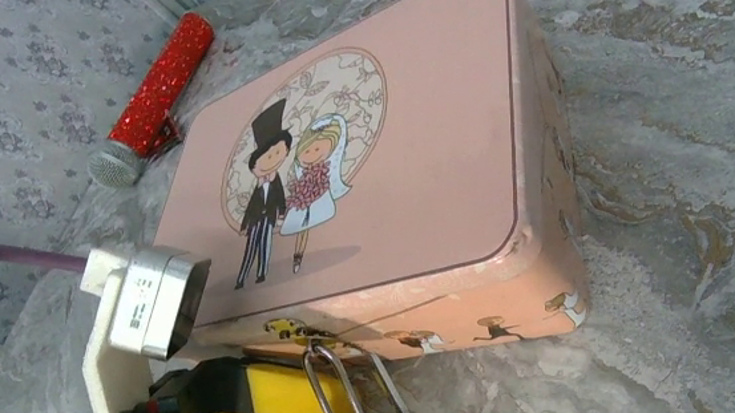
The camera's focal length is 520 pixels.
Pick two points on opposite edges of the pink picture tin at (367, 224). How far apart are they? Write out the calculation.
Actual span ≈ 17.2 cm
Edge pixels: (339, 35), (388, 356)
Apparent span = sqrt((388 - 339)^2 + (356 - 35)^2) = 325 px
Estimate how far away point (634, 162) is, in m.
0.263
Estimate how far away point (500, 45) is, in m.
0.205
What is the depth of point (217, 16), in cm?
66.7
